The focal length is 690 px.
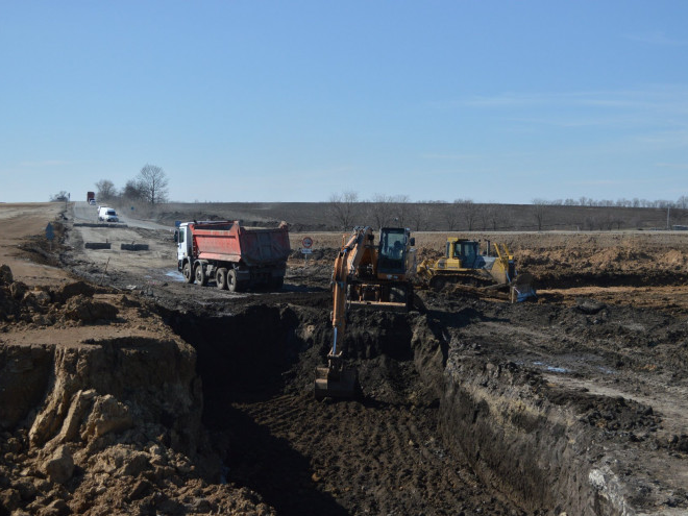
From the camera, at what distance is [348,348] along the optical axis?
55.5 ft

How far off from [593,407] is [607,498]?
243 centimetres

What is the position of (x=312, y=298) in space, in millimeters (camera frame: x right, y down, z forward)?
(-914, 1172, 19888)

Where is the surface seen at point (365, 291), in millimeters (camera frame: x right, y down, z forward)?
(585, 912, 18838)

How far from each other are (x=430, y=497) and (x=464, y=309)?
35.6 feet

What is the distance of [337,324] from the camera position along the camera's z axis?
1403 centimetres

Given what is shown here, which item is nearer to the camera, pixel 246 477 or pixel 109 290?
pixel 246 477

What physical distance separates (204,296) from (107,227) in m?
41.3

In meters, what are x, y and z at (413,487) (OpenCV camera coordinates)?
(1.01, 3.33, 10.00)

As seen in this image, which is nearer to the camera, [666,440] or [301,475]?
[666,440]

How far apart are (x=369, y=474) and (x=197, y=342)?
781 centimetres

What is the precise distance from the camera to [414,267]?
18945 mm

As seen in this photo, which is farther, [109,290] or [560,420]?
[109,290]

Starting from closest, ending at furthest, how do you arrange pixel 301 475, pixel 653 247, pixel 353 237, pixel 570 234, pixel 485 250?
pixel 301 475
pixel 353 237
pixel 485 250
pixel 653 247
pixel 570 234

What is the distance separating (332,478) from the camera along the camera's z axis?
1039cm

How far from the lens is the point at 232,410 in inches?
535

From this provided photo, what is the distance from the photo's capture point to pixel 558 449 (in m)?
9.34

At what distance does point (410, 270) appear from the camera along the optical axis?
18.6 m

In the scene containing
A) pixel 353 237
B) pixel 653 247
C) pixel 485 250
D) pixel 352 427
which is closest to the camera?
pixel 352 427

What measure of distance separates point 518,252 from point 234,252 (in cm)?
2240

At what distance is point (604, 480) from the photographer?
7.89 metres

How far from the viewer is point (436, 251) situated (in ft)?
126

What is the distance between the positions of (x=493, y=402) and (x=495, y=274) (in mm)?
13558
